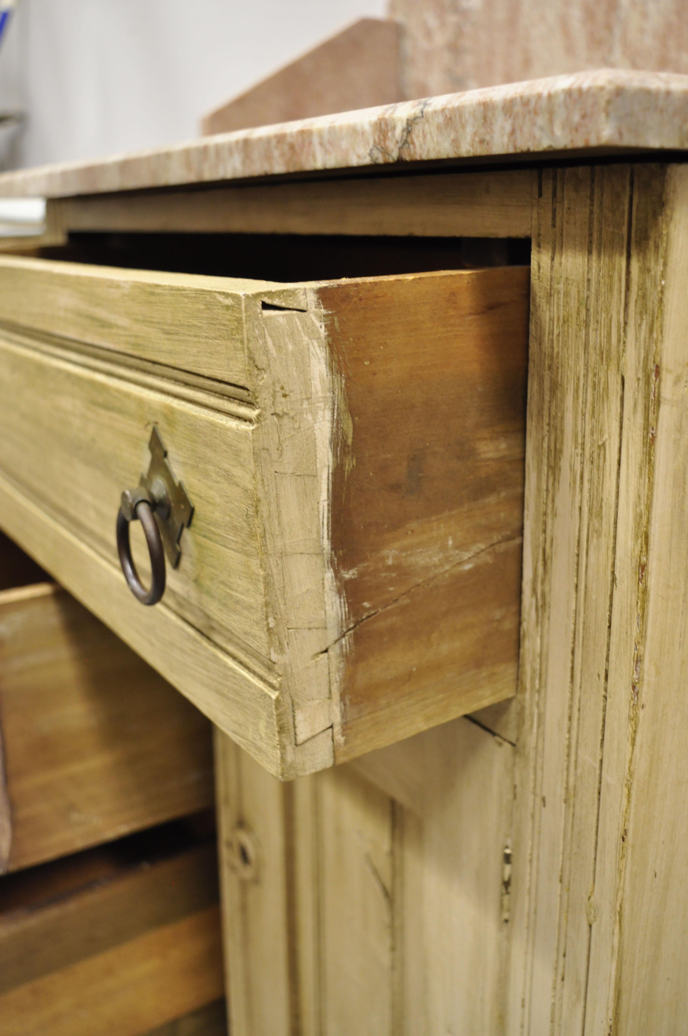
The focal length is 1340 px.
length the brass hardware at column 154, row 520 please
0.060 metres

What's the range from the camera to the brass hardware at column 154, row 520?
0.452 metres

